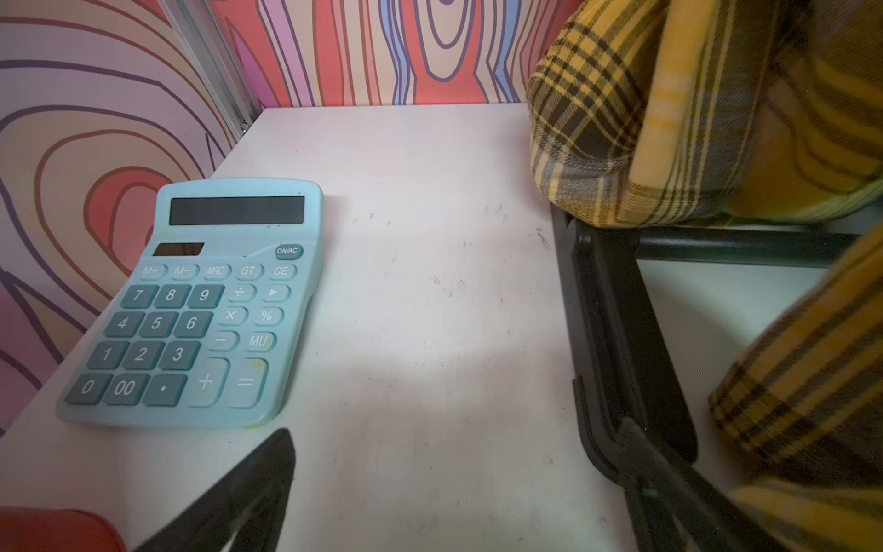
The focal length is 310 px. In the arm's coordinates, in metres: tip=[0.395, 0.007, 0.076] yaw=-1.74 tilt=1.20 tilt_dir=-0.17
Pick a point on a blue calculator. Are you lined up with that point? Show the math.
Blue calculator: at (188, 357)
Where the gripper would land if lowered vertically: (446, 487)
Error right in the image ≈ -0.141 m
Error up in the image ≈ 0.055 m
Image right, in the arm's axes = (cos(yaw), sin(yaw)) = (cos(-1.74), sin(-1.74)) = (-0.168, -0.986)
Image up, in the arm's axes = (-sin(yaw), cos(yaw)) = (0.986, -0.168)
Move = error right * image right + error up * image up = -0.141 * (-0.168, -0.986) + 0.055 * (0.986, -0.168) = (0.078, 0.130) m
New position = tip + move = (0.395, 0.007) + (0.078, 0.130) = (0.473, 0.137) m
Distance to move = sqrt(0.078^2 + 0.130^2) = 0.152 m
Lined up (within 0.02 m)? 0.152 >= 0.02, so no
